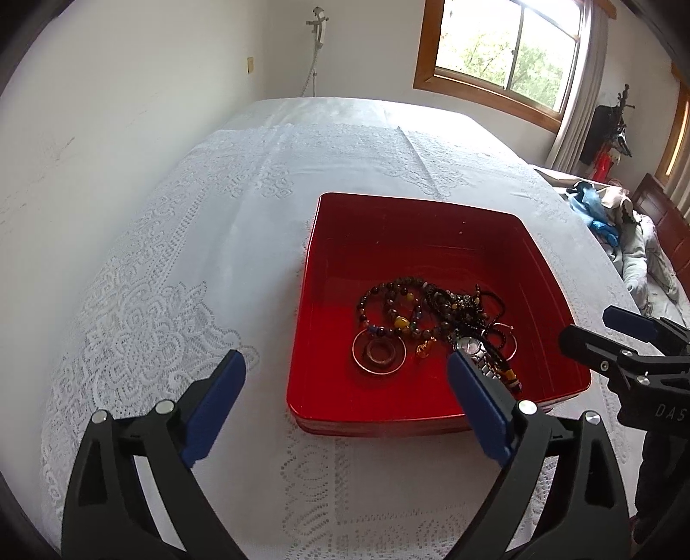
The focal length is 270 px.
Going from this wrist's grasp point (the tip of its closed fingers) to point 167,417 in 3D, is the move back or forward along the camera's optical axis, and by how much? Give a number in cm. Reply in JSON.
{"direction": "back", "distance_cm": 7.0}

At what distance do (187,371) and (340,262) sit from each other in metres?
0.20

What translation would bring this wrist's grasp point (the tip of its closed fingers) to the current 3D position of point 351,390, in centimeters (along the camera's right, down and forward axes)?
(0.5, 5.5, 8.0)

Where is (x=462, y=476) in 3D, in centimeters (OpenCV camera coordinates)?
(9.5, 15.9, 16.0)

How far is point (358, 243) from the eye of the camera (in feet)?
1.02

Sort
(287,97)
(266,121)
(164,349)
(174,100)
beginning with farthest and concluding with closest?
(287,97), (266,121), (174,100), (164,349)

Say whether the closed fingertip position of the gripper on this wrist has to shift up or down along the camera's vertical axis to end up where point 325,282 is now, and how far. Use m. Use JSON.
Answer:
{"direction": "up", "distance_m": 0.036}

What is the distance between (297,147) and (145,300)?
437 mm

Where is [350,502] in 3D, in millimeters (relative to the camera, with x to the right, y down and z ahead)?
(4, 165, 150)

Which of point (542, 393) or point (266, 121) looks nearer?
point (542, 393)

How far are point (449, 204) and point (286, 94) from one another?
1575 mm

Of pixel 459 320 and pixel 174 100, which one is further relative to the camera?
pixel 174 100

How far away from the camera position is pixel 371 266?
0.30 m

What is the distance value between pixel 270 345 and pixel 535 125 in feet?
8.48

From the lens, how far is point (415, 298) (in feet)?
0.90

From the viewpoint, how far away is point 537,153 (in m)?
1.73

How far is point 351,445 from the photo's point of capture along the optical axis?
18.1 centimetres

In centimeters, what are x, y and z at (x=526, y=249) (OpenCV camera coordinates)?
(21.6, -4.2, 26.3)

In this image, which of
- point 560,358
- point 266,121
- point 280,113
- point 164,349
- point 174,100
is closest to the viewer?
point 560,358

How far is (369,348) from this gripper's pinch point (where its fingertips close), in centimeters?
10.4

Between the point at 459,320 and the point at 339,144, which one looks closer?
the point at 459,320

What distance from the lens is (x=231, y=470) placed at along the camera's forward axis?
15.8 centimetres

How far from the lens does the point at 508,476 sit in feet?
0.14

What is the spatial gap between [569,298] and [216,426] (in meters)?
0.43

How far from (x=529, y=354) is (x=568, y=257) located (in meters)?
0.25

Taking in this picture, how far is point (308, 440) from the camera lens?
18.1 cm

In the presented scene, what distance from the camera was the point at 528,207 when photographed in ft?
1.42
